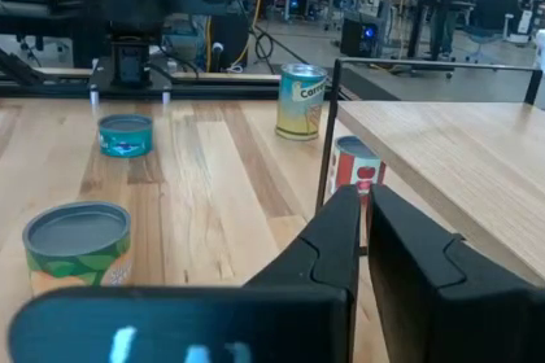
Question: What gripper opening do I need for the green-labelled can @ (126, 130)?
Answer: Around 2.4 inches across.

Question: What distance is the green-labelled can @ (126, 130) from the camera at?
Answer: About 20.2 inches from the camera.

